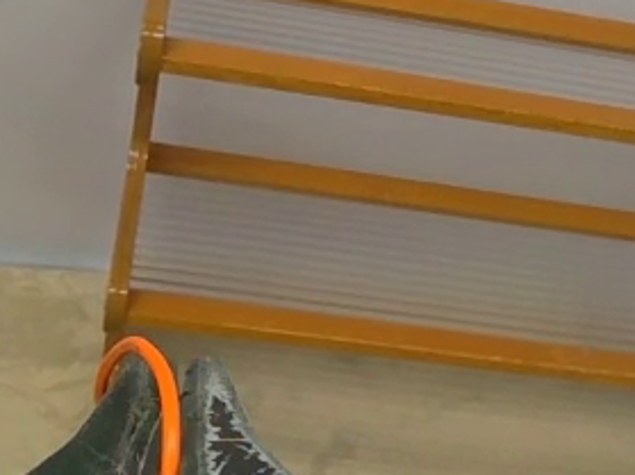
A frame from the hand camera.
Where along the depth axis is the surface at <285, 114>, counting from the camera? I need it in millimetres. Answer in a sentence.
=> That's 645 millimetres.
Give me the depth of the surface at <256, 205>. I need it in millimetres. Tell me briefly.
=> Depth: 672 millimetres.
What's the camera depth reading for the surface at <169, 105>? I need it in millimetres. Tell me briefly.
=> Around 631 millimetres.
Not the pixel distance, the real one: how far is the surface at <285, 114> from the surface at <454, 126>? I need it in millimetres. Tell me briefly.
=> ~113 millimetres
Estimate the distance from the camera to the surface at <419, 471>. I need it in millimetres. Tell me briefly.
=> Estimated at 675 millimetres.
